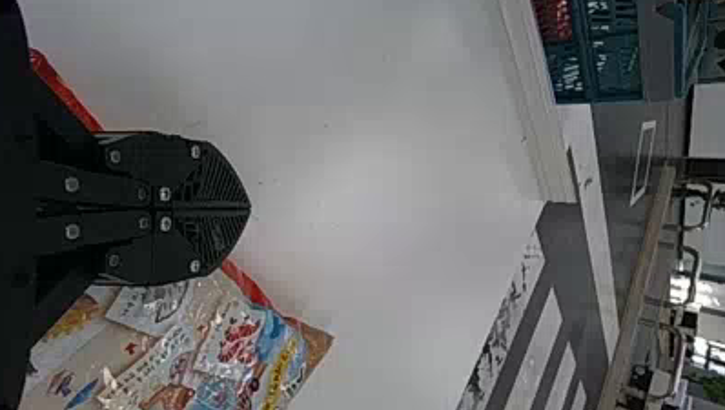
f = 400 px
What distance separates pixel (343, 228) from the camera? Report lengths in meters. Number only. 0.299
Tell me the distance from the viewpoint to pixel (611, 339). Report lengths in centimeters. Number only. 525.1
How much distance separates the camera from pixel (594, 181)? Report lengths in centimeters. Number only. 363.9
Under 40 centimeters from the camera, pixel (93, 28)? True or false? True.
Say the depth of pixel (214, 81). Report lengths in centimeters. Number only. 21.5
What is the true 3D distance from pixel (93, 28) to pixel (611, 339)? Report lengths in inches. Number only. 253.4
